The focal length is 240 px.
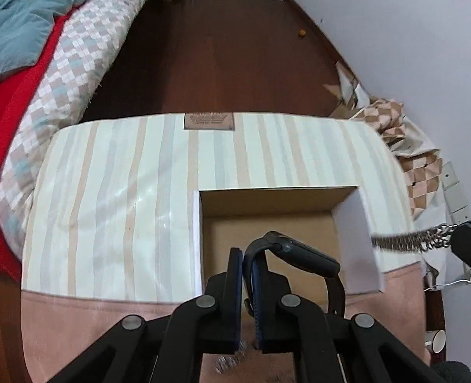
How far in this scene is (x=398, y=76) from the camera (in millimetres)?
754

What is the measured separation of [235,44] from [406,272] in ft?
4.424

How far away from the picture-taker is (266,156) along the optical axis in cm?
32.1

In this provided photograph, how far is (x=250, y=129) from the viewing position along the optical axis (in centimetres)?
33.7

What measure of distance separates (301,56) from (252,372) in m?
1.439

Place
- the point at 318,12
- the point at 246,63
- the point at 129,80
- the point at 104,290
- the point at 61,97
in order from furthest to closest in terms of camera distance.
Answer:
the point at 318,12 → the point at 246,63 → the point at 129,80 → the point at 61,97 → the point at 104,290

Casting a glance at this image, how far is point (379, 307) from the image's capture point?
0.243 m

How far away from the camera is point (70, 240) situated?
0.242 metres

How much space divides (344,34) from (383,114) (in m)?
0.810

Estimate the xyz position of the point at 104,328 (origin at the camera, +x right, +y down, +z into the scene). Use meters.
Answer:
(-0.149, 0.152, 0.204)

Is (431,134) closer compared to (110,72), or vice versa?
(431,134)

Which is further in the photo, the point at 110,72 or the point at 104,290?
the point at 110,72

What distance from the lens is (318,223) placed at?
28.4 cm

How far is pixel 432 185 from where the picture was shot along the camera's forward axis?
0.566m

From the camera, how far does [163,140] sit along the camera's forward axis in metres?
0.315

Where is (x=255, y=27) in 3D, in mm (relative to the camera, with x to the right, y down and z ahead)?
(120, -1087, 1306)

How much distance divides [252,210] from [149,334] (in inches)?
8.09
